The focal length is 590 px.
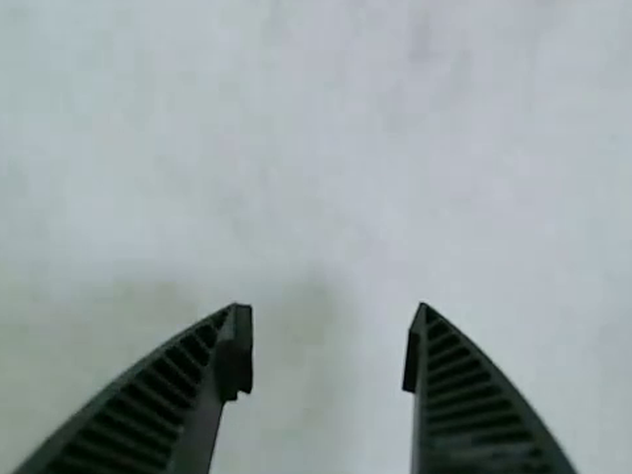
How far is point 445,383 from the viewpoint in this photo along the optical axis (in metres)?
0.10

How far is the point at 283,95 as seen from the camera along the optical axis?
161mm

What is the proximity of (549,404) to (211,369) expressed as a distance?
0.292 feet

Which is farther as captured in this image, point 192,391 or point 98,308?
point 98,308

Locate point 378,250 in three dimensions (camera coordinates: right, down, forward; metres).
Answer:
(0.016, 0.004, 0.154)

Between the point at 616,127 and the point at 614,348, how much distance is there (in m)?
0.06

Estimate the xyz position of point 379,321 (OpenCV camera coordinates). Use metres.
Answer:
(0.016, 0.021, 0.149)

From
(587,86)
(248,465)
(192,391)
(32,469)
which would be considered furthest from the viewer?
(587,86)

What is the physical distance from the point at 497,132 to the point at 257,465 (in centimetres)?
10.6

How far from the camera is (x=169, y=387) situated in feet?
0.34

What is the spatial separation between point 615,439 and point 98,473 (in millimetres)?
124

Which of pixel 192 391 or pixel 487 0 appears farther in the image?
pixel 487 0

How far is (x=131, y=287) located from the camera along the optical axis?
5.81 inches

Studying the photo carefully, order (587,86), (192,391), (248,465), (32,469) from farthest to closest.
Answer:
(587,86) → (248,465) → (192,391) → (32,469)

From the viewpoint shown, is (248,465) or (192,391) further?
(248,465)

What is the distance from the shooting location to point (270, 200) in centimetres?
15.4

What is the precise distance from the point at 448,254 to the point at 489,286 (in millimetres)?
13

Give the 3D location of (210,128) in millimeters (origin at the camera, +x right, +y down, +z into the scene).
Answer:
(-28, -29, 158)

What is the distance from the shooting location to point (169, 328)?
14.6 centimetres

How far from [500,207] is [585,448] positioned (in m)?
0.06

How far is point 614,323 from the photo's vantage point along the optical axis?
155 millimetres

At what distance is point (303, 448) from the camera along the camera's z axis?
0.470 ft

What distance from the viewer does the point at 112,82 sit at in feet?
0.52
